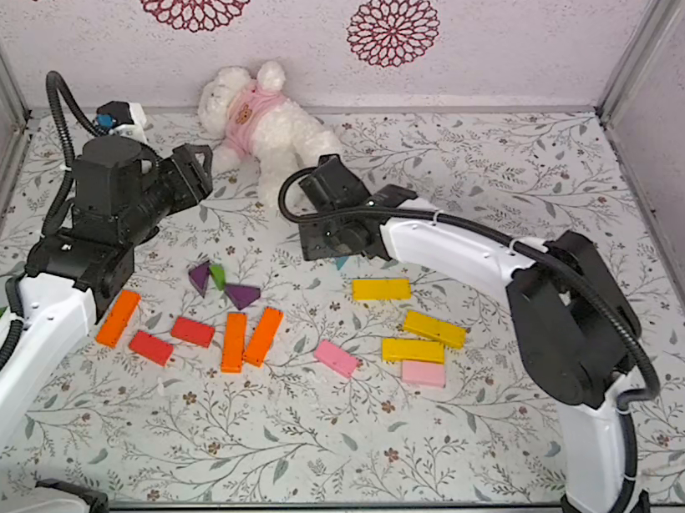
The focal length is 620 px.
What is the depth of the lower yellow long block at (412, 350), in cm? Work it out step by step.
Endpoints: (381, 348), (444, 353)
Physical span ≈ 9.3 cm
Apparent span = √((444 − 381)² + (353 − 348)²) = 63 px
Distance from the camera = focal length × physical span ÷ apparent span = 620 × 9.3 ÷ 63 = 91.5 cm
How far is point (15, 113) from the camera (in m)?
1.243
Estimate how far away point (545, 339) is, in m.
0.531
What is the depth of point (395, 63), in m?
1.210
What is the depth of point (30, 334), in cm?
50.3
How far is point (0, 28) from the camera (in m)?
1.121
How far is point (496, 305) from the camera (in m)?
0.974
